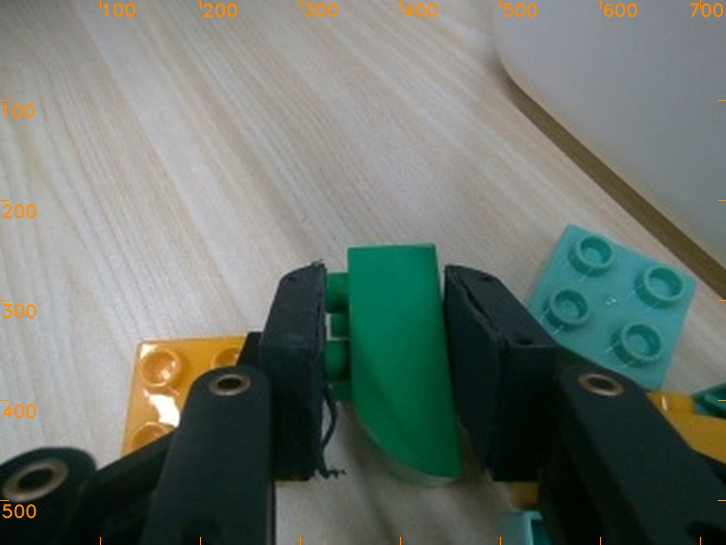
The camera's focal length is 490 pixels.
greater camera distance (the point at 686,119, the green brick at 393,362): point at 686,119
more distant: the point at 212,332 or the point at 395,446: point at 212,332
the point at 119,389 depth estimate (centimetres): 12.5
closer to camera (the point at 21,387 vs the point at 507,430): point at 507,430
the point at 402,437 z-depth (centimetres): 8.7
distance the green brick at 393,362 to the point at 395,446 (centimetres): 1.5
